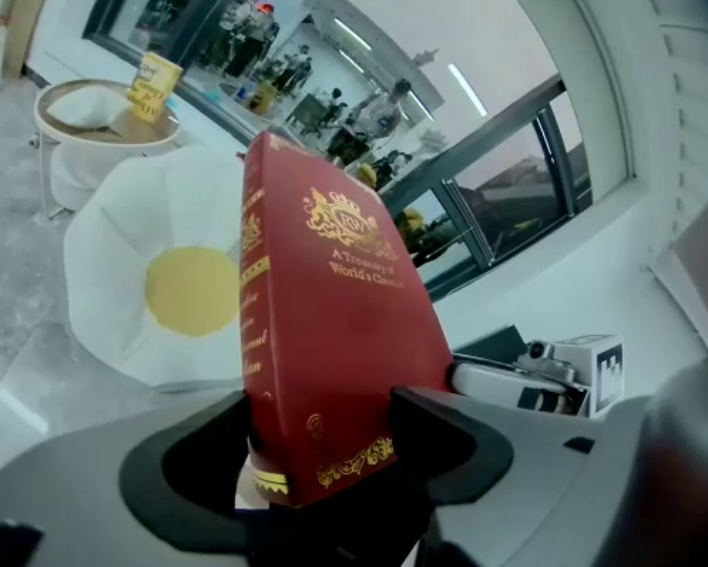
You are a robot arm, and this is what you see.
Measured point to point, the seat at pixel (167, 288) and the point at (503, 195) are 245.5 centimeters apart.
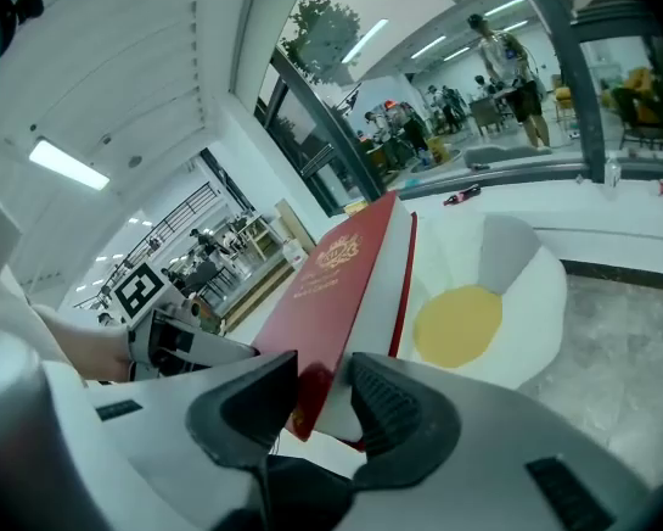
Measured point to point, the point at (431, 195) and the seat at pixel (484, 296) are 87.9 centimeters apart.
